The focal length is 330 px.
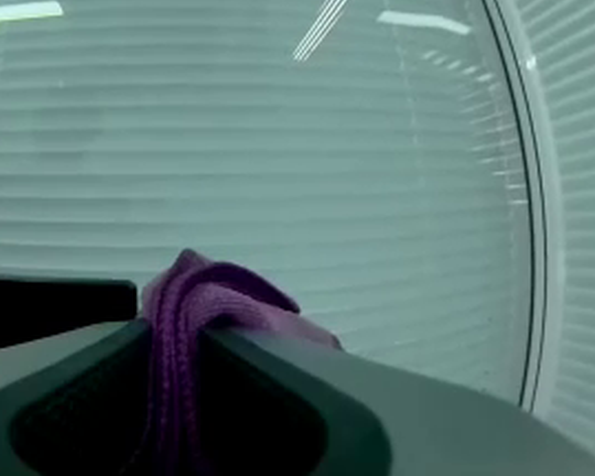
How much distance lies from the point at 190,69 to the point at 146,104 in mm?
57

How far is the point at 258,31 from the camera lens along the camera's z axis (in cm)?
30.0

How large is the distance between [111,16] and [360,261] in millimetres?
357

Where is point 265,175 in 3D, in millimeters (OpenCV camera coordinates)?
(-28, -58, 311)

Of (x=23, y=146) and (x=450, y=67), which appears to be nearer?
(x=23, y=146)

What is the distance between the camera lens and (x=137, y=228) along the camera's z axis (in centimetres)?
27.5

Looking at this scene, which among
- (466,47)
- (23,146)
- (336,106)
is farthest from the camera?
(466,47)

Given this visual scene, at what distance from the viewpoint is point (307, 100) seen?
0.32 metres

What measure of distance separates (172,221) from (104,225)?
2.47 inches

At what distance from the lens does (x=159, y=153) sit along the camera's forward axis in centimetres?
27.6

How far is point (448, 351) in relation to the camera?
1.302 ft

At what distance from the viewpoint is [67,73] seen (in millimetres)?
237

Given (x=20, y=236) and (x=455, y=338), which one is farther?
(x=455, y=338)

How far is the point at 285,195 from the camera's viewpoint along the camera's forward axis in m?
0.32

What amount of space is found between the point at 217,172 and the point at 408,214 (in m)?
0.21

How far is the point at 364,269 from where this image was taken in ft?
1.16

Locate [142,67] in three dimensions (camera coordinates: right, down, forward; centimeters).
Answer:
(-14.2, -16.1, 26.3)

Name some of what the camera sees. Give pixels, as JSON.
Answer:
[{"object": "cloth", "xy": [223, 294]}]
